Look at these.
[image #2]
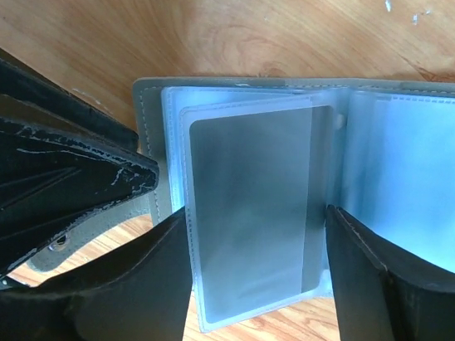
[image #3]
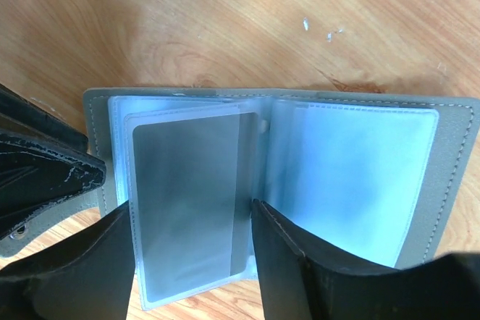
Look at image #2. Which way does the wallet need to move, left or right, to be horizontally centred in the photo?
left

